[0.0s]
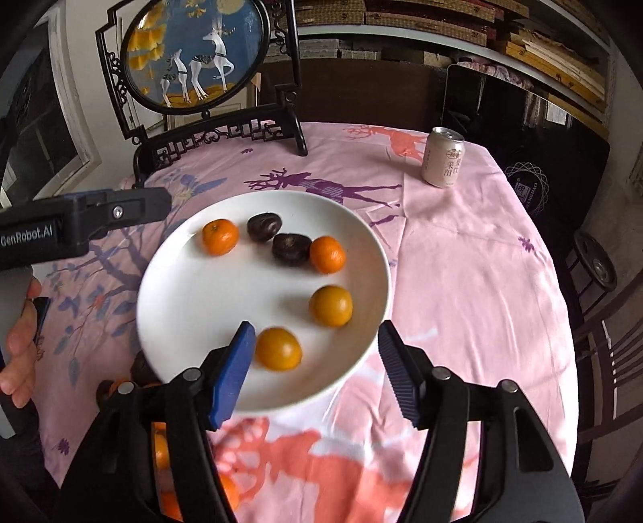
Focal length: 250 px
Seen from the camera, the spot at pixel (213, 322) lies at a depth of 0.222 metres.
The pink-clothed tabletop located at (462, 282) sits 0.237 metres from the camera.
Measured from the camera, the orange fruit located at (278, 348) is 0.171 metres away.
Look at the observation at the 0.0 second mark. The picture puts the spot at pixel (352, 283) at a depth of 0.237 metres.
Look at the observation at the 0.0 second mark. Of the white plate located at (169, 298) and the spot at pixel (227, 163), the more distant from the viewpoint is the spot at pixel (227, 163).
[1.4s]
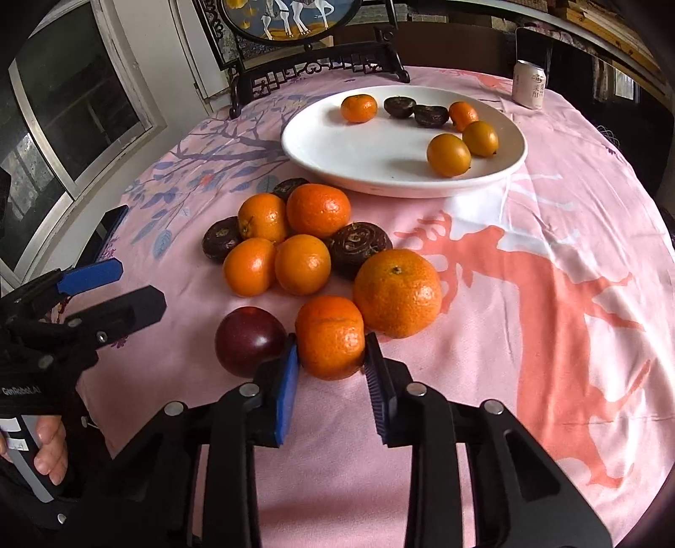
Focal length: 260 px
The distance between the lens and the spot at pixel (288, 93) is 0.468 metres.
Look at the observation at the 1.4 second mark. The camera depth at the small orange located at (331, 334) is 0.108 metres.
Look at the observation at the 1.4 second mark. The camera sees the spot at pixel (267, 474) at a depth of 0.102 metres.
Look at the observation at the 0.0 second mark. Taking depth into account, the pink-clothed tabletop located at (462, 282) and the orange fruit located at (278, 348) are 0.202 metres apart.
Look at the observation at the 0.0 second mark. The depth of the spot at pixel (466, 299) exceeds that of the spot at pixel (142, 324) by 0.034 metres.
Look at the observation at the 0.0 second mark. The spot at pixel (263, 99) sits 1.010 metres from the camera.
